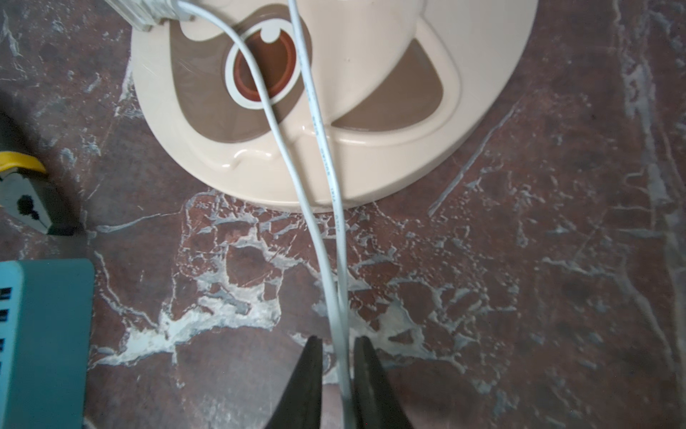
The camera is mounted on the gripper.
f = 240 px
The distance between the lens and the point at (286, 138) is 11.0 cm.
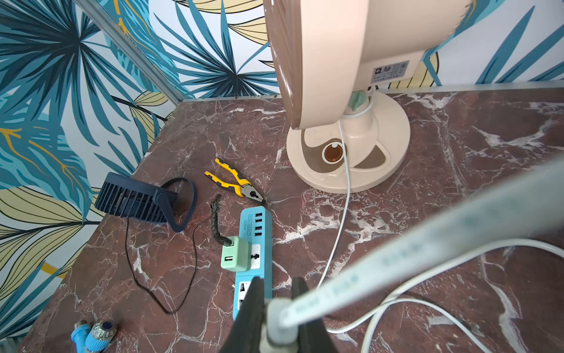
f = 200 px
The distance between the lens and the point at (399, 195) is 30.4 cm.
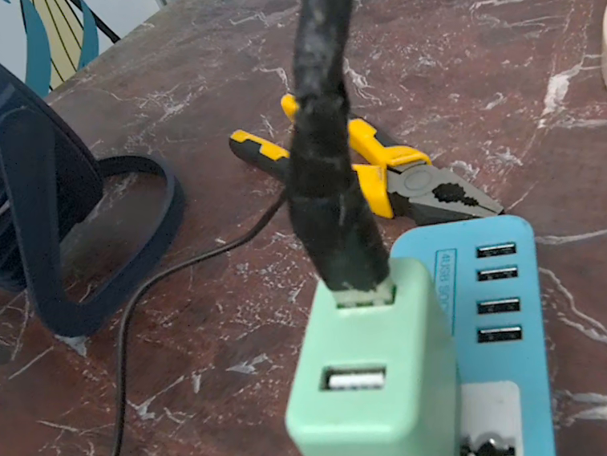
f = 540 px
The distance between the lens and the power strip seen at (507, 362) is 13.8 cm.
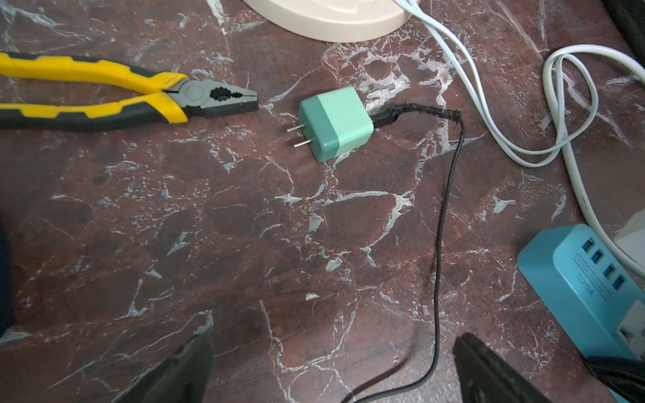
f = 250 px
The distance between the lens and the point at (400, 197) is 20.6 cm.
